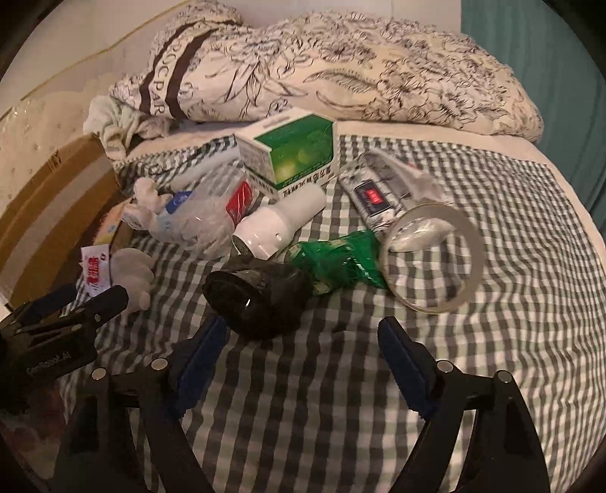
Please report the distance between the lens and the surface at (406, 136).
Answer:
~348mm
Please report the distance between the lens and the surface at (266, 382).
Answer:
~146mm
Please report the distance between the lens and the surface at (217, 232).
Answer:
~204mm
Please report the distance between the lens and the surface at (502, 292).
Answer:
~152mm
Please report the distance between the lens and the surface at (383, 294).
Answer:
~180mm
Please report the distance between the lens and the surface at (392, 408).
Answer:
~126mm
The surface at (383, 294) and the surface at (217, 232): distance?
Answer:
~155mm
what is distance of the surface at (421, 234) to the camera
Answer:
~186mm
